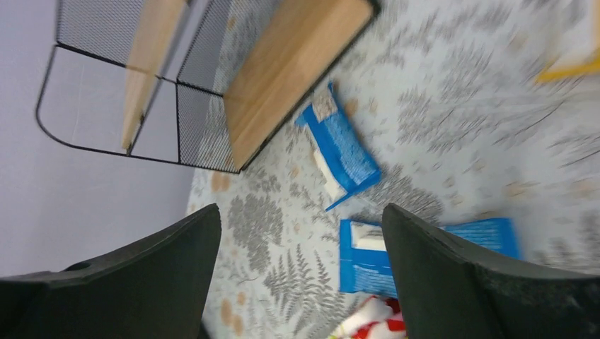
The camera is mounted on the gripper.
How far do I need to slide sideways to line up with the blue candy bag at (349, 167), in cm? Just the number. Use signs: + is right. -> 4.3
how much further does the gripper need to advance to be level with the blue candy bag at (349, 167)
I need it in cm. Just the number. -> 10.0
